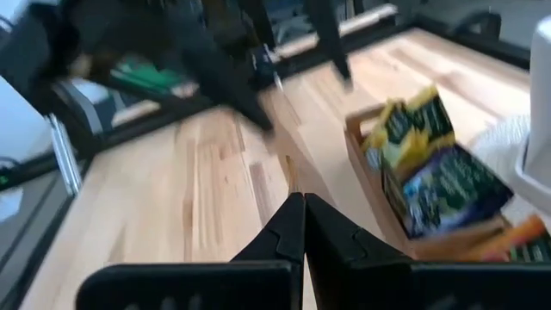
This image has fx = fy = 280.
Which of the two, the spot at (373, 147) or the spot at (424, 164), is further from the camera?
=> spot at (373, 147)
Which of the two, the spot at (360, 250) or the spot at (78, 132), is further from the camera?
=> spot at (78, 132)
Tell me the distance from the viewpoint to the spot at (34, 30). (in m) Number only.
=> 0.119
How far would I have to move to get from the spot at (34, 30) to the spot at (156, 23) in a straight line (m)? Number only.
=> 0.055
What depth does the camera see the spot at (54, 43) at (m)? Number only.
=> 0.120
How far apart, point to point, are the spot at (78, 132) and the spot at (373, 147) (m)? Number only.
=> 0.559
